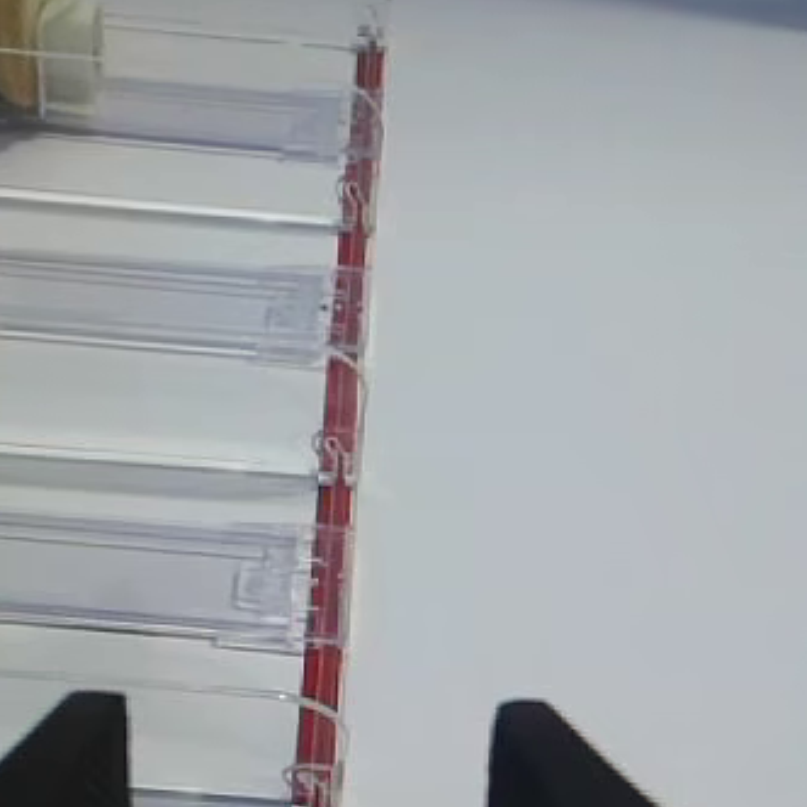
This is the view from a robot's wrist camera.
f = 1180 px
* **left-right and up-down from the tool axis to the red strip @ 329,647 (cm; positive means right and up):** 0.3, -8.7
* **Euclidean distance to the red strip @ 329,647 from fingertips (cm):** 20.6
